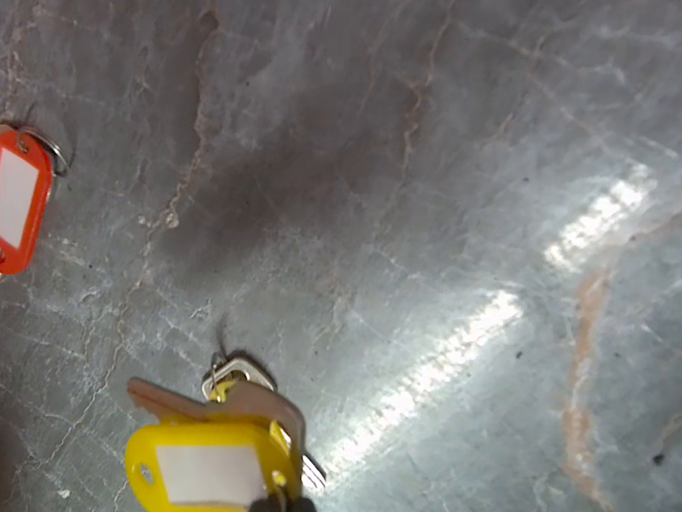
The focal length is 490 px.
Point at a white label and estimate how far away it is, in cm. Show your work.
Position in the image: (6, 217)
Opposite edges: (1, 239), (21, 157)
Size in the image = √((21 − 1)² + (239 − 157)²) = 84 px
Real size ≈ 2.9 cm
Distance from the camera = focal length × real size ÷ size in the image = 490 × 2.9 ÷ 84 = 16.9 cm
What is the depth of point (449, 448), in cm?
15.3
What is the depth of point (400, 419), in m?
0.154
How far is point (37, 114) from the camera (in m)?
0.152
